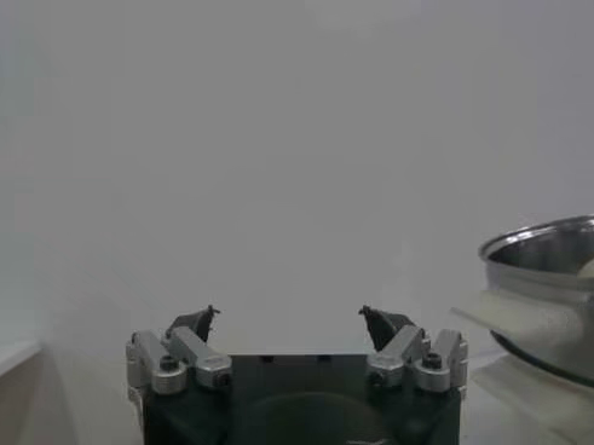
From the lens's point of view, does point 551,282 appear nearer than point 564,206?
Yes

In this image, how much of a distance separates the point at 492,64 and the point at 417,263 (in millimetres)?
313

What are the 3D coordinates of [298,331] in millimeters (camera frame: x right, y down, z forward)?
(0, 175, 639)

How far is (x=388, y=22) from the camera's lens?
0.588 meters

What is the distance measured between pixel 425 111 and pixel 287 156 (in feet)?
0.707

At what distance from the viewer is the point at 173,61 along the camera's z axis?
0.574m

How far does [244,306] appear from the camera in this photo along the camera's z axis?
2.058 feet

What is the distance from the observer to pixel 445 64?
1.969 ft

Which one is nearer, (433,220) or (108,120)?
(108,120)

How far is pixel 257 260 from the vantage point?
0.619 metres

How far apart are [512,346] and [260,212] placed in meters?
0.379

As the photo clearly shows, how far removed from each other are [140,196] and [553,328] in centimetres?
53.1

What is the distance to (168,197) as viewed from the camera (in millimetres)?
598

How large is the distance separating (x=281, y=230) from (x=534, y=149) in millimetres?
400

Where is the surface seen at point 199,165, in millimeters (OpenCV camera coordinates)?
(-150, -87, 595)

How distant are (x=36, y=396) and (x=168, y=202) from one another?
0.398 meters

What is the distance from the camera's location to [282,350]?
64.0cm

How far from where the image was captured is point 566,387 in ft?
0.937

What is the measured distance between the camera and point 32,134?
57.2 cm

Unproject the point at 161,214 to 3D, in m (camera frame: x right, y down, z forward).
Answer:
(-0.210, -0.012, 0.600)

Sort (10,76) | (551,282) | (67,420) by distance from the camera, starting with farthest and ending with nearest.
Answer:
(67,420)
(10,76)
(551,282)

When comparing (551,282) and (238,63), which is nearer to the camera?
(551,282)

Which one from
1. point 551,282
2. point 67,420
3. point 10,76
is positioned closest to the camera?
point 551,282
